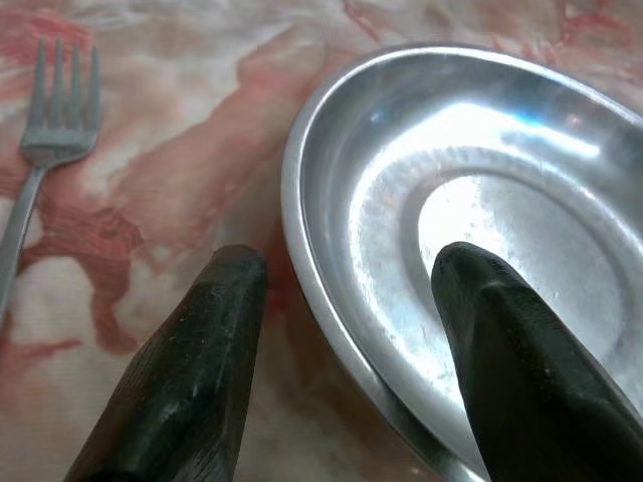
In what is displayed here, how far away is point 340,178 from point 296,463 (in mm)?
91

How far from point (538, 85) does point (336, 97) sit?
10.6cm

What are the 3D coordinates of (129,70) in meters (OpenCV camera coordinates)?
(-0.088, -0.076, 0.180)

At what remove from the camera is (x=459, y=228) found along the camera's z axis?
163mm

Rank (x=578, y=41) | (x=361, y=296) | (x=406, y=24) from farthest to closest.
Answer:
1. (x=578, y=41)
2. (x=406, y=24)
3. (x=361, y=296)

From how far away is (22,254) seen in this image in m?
0.122

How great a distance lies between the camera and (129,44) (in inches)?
7.53

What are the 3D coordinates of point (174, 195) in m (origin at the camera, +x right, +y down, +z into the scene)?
(-0.054, -0.017, 0.146)

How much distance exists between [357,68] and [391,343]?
0.105 metres

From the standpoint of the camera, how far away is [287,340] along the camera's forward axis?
124mm

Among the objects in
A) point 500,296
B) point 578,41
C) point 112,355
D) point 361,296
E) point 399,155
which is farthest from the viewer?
point 578,41

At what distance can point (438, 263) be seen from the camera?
10.4 centimetres

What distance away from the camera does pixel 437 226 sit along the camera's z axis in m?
0.160

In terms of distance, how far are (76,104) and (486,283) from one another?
0.166 metres

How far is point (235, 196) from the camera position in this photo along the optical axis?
0.497 ft

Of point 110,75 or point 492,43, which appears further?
point 492,43

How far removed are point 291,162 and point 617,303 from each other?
14.0cm

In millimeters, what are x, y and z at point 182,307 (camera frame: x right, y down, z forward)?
(-26, 12, 73)

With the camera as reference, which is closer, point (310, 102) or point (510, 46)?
point (310, 102)

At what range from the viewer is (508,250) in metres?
0.162

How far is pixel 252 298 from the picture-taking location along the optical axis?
0.284 feet

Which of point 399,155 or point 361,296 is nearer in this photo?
point 361,296

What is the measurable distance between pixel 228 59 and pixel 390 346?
0.521 feet
